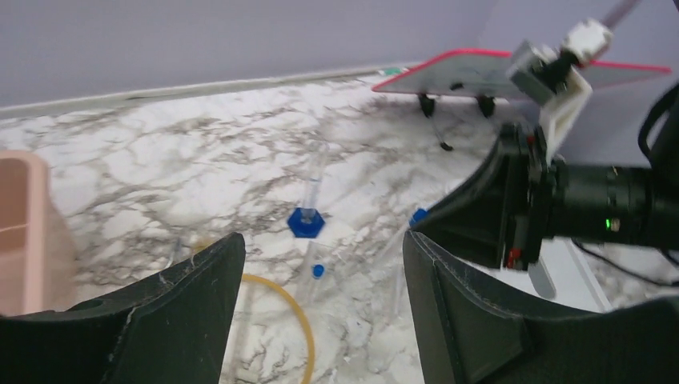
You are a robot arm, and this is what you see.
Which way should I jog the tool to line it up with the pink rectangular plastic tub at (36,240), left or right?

Left.

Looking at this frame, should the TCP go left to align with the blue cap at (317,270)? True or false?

True.

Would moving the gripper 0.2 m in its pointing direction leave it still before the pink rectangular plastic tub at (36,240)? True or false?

False.

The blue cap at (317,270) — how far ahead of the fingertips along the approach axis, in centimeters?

Roughly 14.9 cm.

